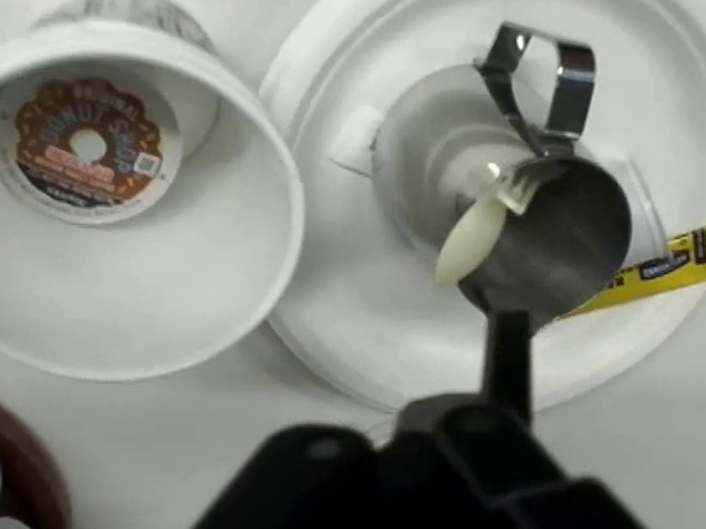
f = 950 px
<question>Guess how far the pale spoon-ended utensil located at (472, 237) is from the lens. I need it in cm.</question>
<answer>27.4</answer>
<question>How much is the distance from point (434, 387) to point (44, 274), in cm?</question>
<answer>19.9</answer>
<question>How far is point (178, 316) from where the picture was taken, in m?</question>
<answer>0.289</answer>
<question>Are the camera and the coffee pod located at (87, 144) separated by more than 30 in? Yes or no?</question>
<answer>no</answer>
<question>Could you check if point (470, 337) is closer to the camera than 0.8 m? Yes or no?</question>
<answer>yes</answer>
